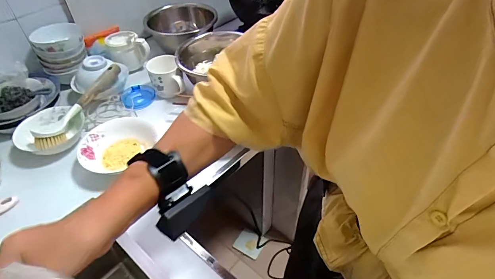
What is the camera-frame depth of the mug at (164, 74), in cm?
79.5
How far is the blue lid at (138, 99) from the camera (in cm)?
80.9
